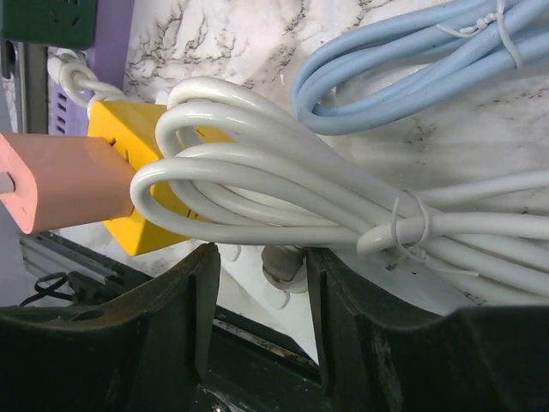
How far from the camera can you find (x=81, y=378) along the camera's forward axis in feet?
0.165

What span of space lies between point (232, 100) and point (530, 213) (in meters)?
0.131

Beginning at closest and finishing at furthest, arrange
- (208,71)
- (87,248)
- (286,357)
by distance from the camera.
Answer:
(208,71)
(286,357)
(87,248)

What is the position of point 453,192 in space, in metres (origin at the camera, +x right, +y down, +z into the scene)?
(0.068, -0.006, 0.129)

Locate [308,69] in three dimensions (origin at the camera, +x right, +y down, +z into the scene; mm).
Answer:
(16, -69, 167)

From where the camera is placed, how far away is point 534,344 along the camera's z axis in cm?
3.1

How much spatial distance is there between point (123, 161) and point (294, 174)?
0.091 m

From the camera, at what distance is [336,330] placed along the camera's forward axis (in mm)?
81

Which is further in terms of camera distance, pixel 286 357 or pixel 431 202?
pixel 286 357

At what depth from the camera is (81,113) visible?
28.9 cm

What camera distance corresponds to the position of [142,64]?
276 mm

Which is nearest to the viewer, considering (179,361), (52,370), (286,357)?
(52,370)

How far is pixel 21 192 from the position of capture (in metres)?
0.125

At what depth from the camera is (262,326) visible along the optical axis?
28.0cm

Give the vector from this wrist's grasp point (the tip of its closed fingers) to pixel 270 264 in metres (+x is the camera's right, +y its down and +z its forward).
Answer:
(0.003, 0.007, 0.007)

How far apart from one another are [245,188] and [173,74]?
0.191 meters

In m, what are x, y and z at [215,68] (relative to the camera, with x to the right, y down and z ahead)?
(-0.042, -0.095, 0.229)

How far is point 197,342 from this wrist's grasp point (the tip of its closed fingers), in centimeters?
5.2

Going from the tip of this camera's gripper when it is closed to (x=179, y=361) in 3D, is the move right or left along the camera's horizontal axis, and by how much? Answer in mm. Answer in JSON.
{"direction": "left", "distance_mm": 20}

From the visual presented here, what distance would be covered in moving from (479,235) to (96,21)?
284mm

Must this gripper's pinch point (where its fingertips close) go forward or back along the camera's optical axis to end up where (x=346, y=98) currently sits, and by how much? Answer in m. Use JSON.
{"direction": "forward", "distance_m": 0.030}

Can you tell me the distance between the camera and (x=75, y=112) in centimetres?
29.3

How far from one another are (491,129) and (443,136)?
19 mm

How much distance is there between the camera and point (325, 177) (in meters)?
0.108

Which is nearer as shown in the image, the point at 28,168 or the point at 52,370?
the point at 52,370

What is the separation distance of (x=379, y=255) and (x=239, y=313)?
0.173 metres

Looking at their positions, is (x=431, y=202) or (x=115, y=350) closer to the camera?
(x=115, y=350)
